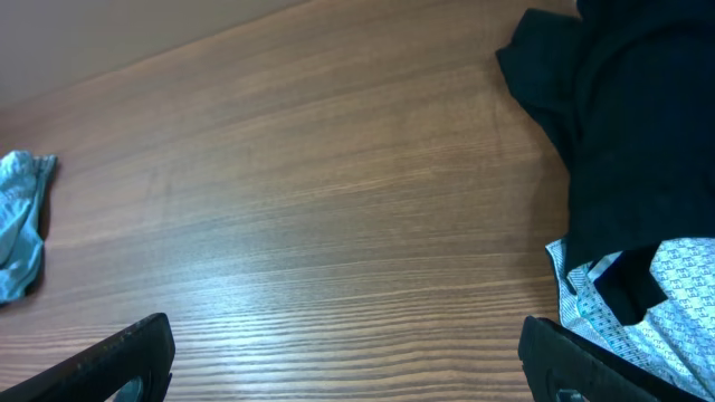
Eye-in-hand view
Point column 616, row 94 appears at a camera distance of 29.6 centimeters.
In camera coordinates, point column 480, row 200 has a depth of 36.2 centimeters.
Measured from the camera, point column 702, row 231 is 24.1 centimeters away.
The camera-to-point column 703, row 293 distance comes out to 24.0 centimeters.
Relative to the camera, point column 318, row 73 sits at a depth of 51.8 centimeters.
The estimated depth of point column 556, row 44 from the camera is 36.5 centimeters.
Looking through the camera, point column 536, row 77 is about 36.4 centimeters away.
